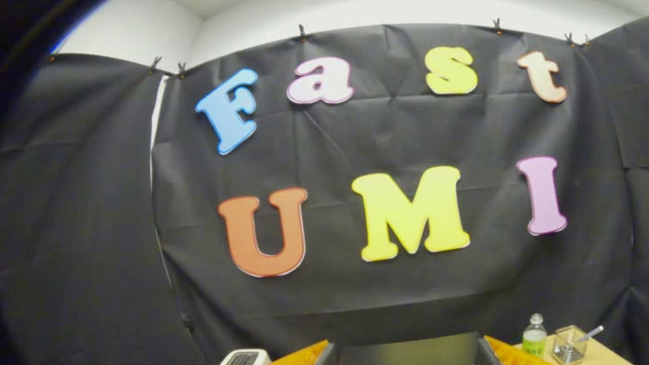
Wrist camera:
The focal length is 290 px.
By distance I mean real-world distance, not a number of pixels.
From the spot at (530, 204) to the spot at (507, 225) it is 13 cm.
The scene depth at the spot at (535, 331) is 42 cm.
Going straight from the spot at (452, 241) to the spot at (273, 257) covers 57 cm.
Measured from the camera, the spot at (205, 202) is 98 cm away.
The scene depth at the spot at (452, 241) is 80 cm.
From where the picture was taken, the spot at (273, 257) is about 89 cm away.
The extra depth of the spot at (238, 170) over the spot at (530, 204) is 22 cm.
